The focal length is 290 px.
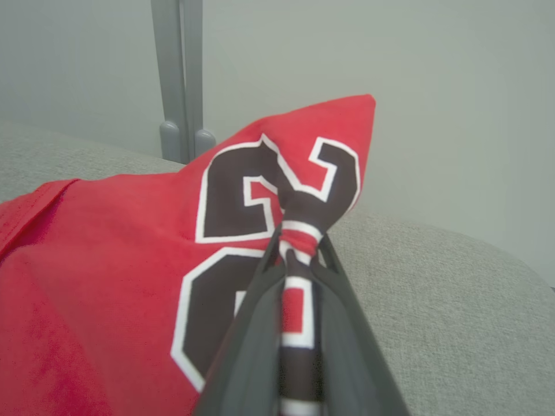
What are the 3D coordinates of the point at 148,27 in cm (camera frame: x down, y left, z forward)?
(-28.4, 20.2, 44.9)

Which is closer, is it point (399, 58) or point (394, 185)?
point (399, 58)

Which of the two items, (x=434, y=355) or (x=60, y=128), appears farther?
(x=60, y=128)

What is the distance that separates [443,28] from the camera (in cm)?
37.4

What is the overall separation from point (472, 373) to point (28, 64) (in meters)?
0.780

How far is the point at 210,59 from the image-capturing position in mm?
465

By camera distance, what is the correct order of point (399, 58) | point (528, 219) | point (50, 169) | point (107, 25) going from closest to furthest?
point (50, 169) < point (399, 58) < point (107, 25) < point (528, 219)

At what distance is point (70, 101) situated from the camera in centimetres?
56.5

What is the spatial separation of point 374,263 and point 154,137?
1.700 ft

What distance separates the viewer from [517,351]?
0.640 ft

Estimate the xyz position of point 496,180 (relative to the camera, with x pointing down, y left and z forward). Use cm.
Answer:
(-5.1, -40.8, 50.9)

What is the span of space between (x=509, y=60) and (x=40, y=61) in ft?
2.540

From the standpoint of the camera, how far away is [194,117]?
0.542 m

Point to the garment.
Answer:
(93, 260)

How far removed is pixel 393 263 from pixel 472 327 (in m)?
0.070

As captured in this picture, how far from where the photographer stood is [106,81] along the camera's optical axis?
52.3 cm

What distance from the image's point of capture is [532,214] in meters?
0.541

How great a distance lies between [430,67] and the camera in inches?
16.09
